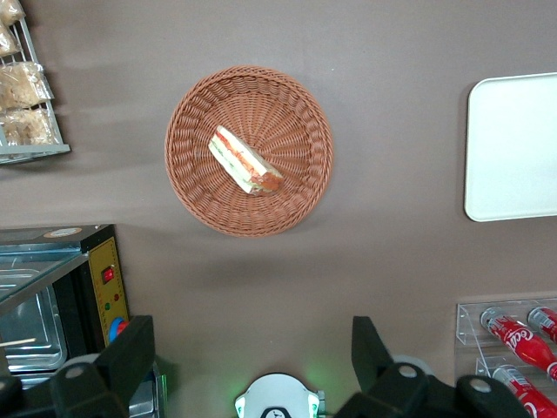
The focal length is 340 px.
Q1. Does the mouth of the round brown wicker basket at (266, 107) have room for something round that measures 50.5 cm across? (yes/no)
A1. no

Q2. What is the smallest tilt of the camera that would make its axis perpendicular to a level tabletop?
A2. approx. 12 deg

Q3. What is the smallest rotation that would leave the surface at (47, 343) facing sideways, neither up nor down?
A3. approx. 84 deg

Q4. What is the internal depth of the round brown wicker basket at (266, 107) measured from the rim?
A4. approx. 4.3 cm

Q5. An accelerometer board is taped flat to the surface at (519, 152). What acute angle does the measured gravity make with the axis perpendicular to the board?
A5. approx. 1 deg

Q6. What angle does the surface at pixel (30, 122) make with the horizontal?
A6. approx. 4 deg

